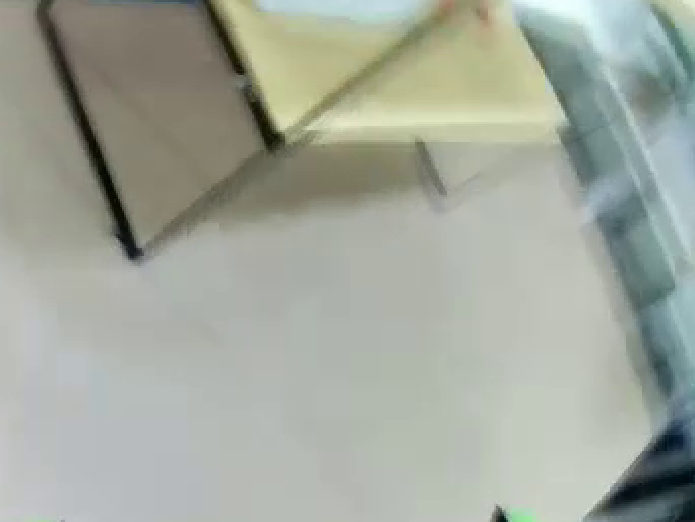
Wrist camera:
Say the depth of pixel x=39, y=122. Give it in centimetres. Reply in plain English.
The camera depth at pixel x=39, y=122 is 46.6 cm.
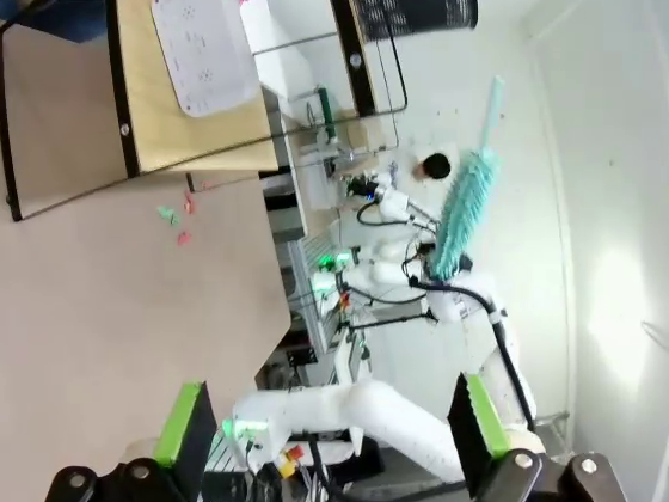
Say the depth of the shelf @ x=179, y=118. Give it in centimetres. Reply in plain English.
The camera depth at the shelf @ x=179, y=118 is 37.9 cm.
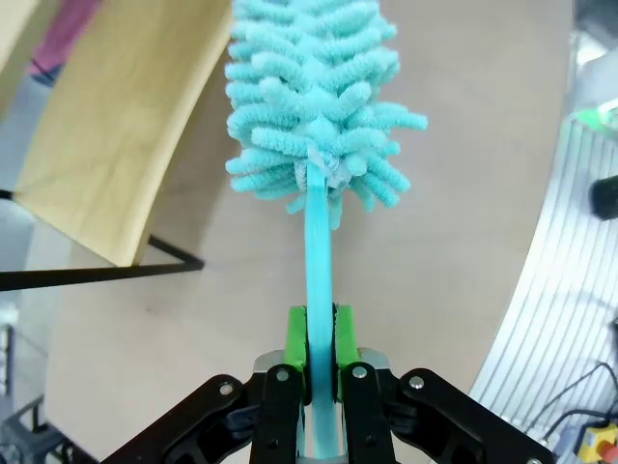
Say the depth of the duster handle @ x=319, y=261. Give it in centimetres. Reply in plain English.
The camera depth at the duster handle @ x=319, y=261 is 13.2 cm.
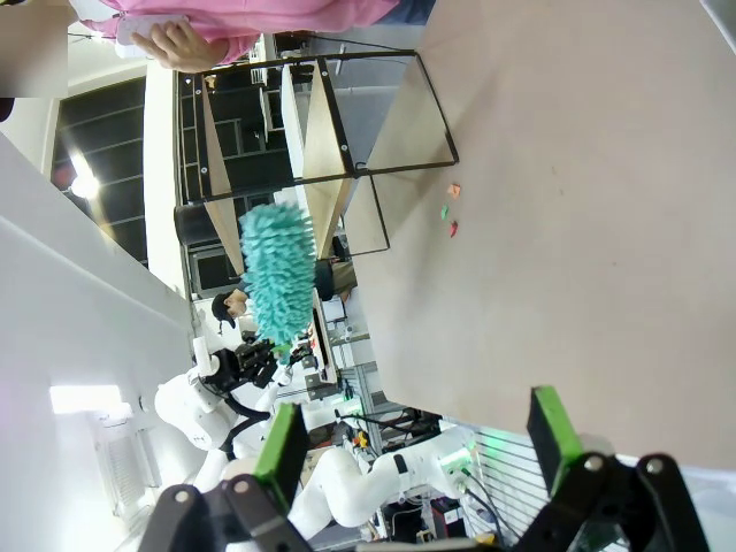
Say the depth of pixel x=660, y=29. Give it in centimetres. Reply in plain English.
The camera depth at pixel x=660, y=29 is 19.6 cm.
